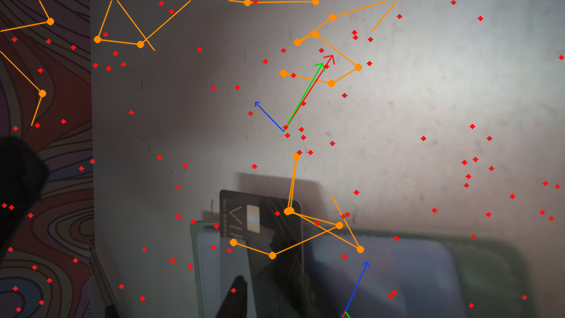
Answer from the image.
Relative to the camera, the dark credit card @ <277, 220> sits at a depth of 10.1 cm.
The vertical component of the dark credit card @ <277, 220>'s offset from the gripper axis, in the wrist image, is 1.8 cm up.
